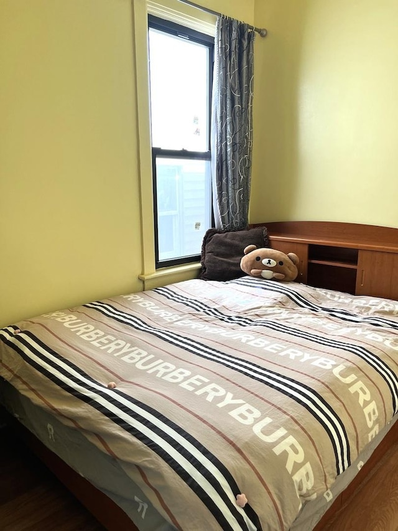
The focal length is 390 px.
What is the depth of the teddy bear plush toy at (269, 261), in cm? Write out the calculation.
Opposite edges: (241, 258), (298, 269)
Actual span ~ 38.8 cm
Apparent span = sqrt((298 - 241)**2 + (269 - 258)**2) = 58 px
Depth = focal length * actual span / apparent span = 390 * 38.8 / 58 = 260.9 cm
